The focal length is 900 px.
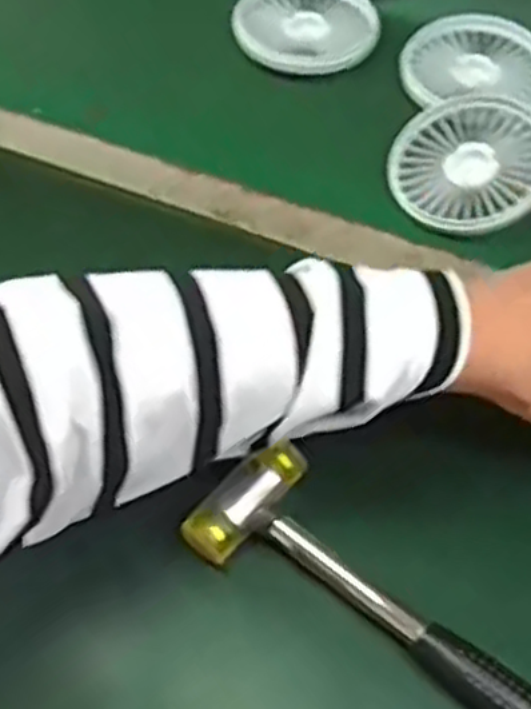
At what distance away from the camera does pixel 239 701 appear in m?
0.36

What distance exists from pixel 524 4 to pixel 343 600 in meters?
0.44

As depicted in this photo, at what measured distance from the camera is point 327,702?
13.83 inches

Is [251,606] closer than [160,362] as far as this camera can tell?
No

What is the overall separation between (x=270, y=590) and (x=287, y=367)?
10.6cm

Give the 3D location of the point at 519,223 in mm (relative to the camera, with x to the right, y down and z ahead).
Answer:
(138, -70, 490)

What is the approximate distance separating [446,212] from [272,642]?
0.26 m

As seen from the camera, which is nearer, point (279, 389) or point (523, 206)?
point (279, 389)

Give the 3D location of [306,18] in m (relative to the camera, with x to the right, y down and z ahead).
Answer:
(0.027, -0.211, 0.599)

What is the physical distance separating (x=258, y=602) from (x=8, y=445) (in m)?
0.13

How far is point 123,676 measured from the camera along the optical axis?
364mm

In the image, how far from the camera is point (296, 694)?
13.93 inches

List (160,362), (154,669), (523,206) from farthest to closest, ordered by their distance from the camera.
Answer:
(523,206)
(154,669)
(160,362)

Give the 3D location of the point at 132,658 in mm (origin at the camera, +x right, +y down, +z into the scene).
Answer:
(-56, 127, 367)

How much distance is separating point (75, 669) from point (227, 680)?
63mm

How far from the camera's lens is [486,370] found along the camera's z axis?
34.4 centimetres

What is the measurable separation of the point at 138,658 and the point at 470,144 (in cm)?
33.4

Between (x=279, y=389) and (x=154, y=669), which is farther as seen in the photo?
(x=154, y=669)

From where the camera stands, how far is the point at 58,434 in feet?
1.02

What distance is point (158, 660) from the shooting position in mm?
366

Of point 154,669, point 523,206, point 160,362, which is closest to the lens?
point 160,362

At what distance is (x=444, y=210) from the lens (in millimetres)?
506

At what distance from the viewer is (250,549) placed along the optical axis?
0.38 metres
